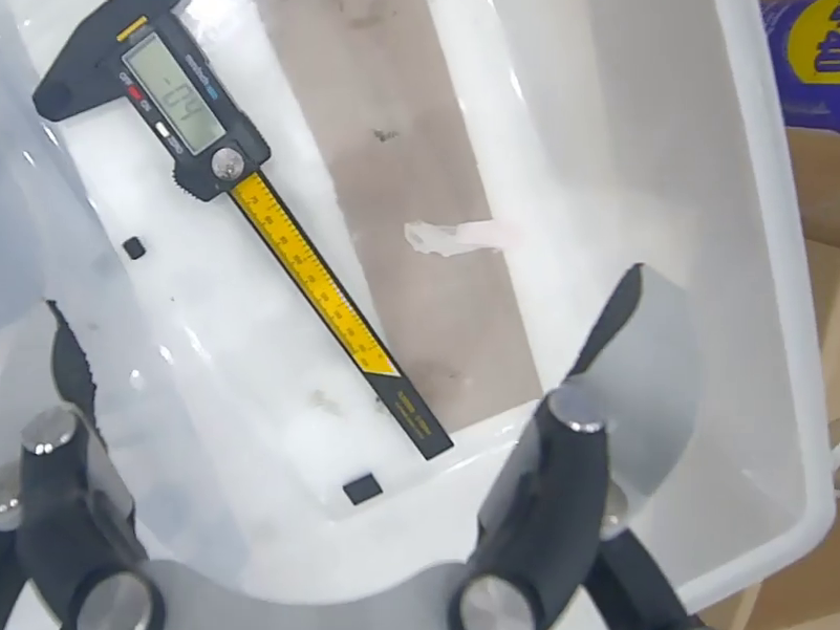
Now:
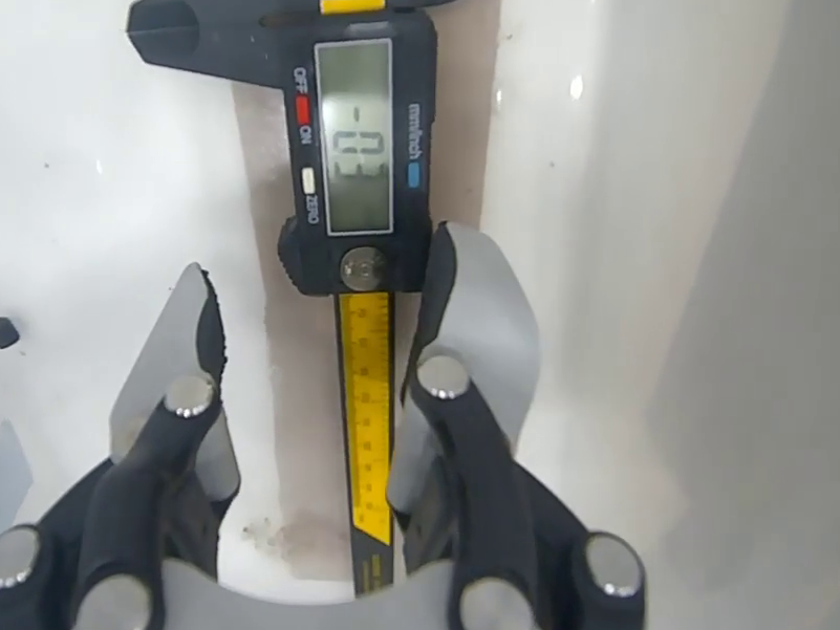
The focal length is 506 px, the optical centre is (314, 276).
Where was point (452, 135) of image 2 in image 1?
[409, 19]
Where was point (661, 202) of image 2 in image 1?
[551, 15]
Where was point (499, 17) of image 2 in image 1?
out of view
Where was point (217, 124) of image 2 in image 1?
[266, 64]
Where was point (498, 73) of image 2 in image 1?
out of view
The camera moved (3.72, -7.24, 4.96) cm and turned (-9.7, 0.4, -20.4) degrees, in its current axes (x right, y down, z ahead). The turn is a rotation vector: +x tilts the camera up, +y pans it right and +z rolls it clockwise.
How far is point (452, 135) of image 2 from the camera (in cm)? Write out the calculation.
Match in image 1: (409, 19)
Lens distortion: small
Without the rotation = (409, 19) rotated by (9.7, -0.4, 20.4) degrees = (523, -41)
Disparity in y = -41 - 135 = -176 px
Pixels from centre = -41 - 276 = -317 px
Depth = (focal length * move down - pixels from centre * move ahead) / disparity = (506 * (-7.24) - (-317) * 4.96) / (-176) = (-3663.44 - (-1572.32)) / (-176) = -2091.12 / (-176) = 11.9 cm
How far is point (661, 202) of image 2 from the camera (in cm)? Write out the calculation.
Match in image 1: (551, 15)
Lens distortion: small
Without the rotation = (551, 15) rotated by (9.7, -0.4, 20.4) degrees = (667, 11)
Disparity in y = 11 - 202 = -191 px
Pixels from centre = 11 - 276 = -265 px
Depth = (focal length * move down - pixels from centre * move ahead) / disparity = (506 * (-7.24) - (-265) * 4.96) / (-191) = (-3663.44 - (-1314.4)) / (-191) = -2349.04 / (-191) = 12.3 cm
